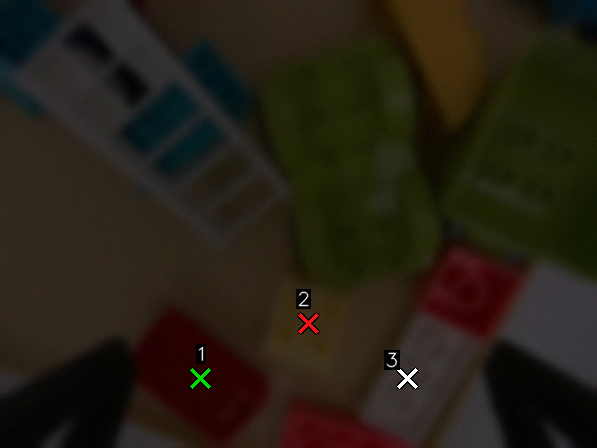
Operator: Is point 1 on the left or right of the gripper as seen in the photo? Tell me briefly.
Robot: To reach point 1, the hand has to go left.
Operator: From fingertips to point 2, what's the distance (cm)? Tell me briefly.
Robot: Straight-line range from the fingertips to point 2: 7 cm.
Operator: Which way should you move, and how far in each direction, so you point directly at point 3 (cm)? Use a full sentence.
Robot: Before approaching point 3, the arm must first move 5 cm to the right and 7 cm down.
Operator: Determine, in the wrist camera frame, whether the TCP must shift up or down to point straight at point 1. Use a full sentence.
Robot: Going by the hand-eye camera, the hand must shift toward point 1 down.
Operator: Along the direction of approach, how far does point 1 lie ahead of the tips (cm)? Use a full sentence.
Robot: The approach depth from the fingertips to point 1 is about 5 cm.
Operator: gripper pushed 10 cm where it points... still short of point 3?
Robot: No.
